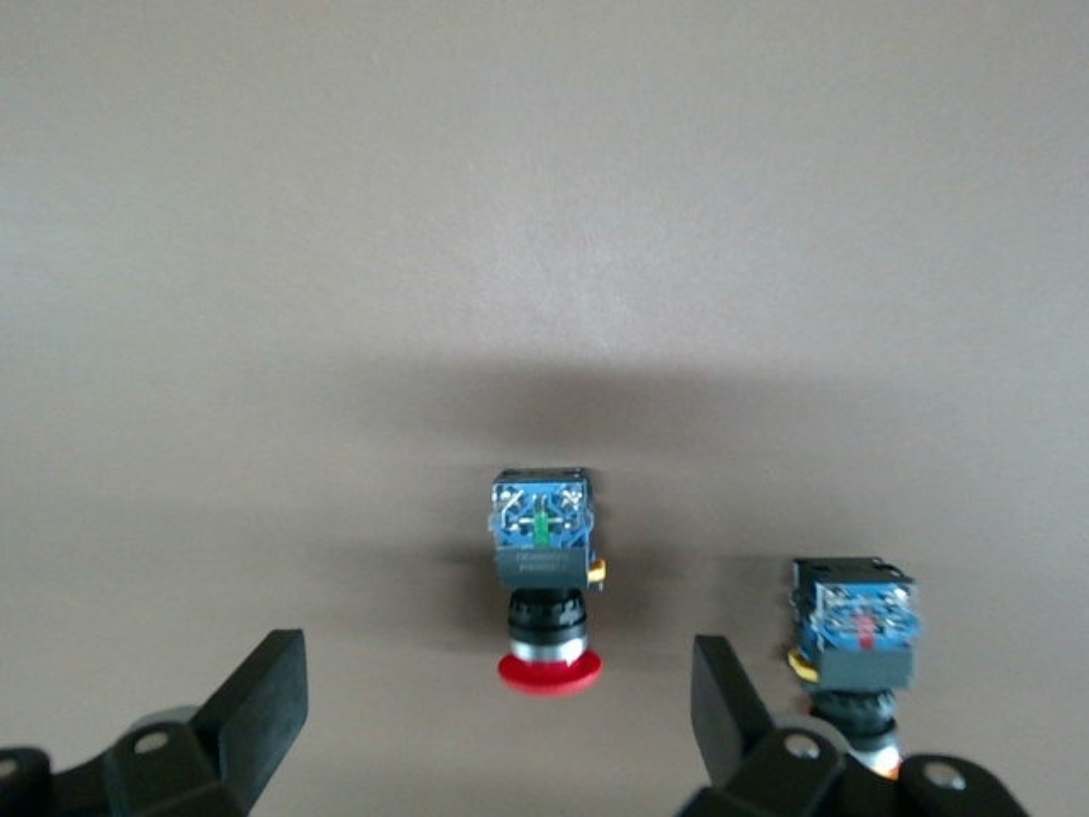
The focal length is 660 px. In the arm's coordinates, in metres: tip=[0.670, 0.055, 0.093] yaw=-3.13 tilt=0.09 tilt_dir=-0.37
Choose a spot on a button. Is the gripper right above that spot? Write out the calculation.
Button: pixel (547, 589)
Where the gripper would land: (531, 565)
Gap right in the picture ≈ 0.005 m
Gap up in the picture ≈ -0.011 m
Picture right, in the arm's axes = (cos(yaw), sin(yaw)) = (cos(-3.13), sin(-3.13)) = (-1.000, -0.012)
Picture up, in the arm's axes = (-sin(yaw), cos(yaw)) = (0.012, -1.000)
Move = gap right × picture right + gap up × picture up = 0.005 × (-1.000, -0.012) + (-0.011) × (0.012, -1.000) = (-0.005, 0.011) m
New position = tip + move = (0.670, 0.055) + (-0.005, 0.011) = (0.665, 0.066) m
Distance to move = √((-0.005)² + 0.011²) = 0.012 m
Lined up (within 0.02 m)? 0.012 < 0.02, so yes
